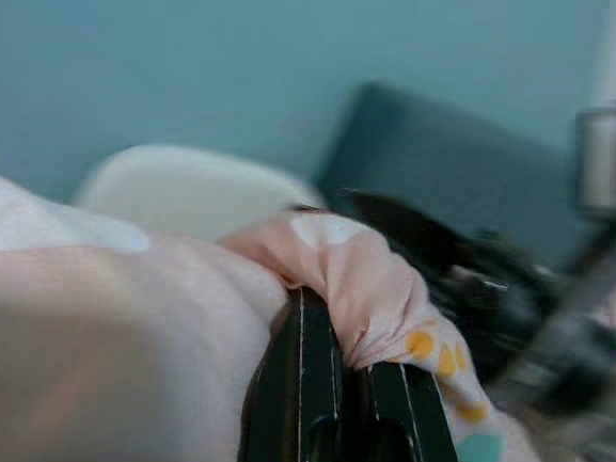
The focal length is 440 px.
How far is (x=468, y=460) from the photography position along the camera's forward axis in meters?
0.081

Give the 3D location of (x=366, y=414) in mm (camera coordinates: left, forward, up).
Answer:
(-9, 70, -29)

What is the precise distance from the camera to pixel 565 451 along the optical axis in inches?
5.94

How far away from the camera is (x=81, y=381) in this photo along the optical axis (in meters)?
0.065

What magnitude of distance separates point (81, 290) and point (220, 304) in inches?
1.01

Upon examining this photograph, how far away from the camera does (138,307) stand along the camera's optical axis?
7.4 cm

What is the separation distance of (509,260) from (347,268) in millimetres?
68

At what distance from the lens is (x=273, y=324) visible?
9.1 centimetres

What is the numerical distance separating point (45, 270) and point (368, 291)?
0.057 metres

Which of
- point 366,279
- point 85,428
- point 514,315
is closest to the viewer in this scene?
point 85,428

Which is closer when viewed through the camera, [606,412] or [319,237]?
[319,237]

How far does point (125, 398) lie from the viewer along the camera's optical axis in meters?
0.065

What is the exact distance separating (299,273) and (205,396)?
0.113 feet

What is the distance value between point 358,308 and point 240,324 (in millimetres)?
23

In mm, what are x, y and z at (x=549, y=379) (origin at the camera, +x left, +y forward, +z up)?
(-77, 139, -47)

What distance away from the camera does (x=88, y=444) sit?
0.064m

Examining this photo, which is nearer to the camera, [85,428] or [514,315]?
[85,428]

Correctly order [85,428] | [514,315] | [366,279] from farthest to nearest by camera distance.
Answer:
[514,315]
[366,279]
[85,428]

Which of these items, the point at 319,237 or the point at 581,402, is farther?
the point at 581,402

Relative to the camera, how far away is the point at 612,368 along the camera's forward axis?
14.4cm

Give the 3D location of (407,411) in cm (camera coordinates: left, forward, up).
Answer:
(-1.6, 6.9, -2.8)

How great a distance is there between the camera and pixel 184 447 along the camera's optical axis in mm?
66
